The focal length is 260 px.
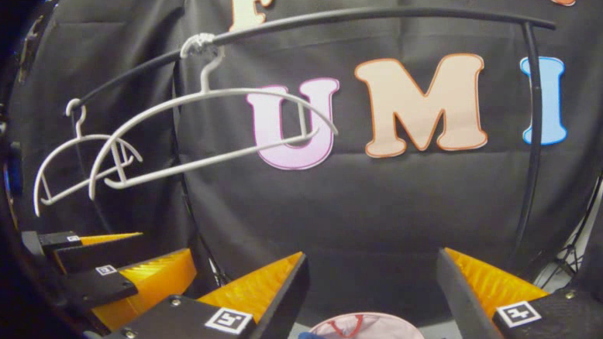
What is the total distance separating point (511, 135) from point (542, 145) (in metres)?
0.116

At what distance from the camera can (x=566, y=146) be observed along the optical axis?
40.6 cm

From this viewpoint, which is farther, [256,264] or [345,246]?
[256,264]

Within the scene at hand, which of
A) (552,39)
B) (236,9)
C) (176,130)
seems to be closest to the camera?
(552,39)

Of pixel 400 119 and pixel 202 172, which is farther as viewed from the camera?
pixel 202 172

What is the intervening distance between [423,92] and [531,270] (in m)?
0.982

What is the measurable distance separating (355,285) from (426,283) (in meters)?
0.260

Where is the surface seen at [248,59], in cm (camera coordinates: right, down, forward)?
(-21.1, -42.6, 77.7)

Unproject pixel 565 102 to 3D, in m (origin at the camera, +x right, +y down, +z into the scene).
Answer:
(0.745, -0.219, 0.372)

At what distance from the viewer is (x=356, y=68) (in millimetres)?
624

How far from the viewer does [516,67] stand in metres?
0.424

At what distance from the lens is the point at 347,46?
2.026ft

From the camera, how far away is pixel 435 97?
0.552m

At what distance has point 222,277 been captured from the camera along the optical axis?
1.082 m

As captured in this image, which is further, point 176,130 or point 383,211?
point 176,130

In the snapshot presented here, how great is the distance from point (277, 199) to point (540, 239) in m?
0.975

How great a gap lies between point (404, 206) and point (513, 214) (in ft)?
1.202

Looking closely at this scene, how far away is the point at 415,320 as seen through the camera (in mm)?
793

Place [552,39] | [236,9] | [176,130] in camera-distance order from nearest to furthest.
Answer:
[552,39] < [236,9] < [176,130]

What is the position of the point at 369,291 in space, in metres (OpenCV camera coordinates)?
(0.219, 0.523, 0.793)

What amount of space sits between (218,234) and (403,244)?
74.1 cm

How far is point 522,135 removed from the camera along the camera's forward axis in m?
0.476

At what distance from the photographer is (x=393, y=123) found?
0.625m
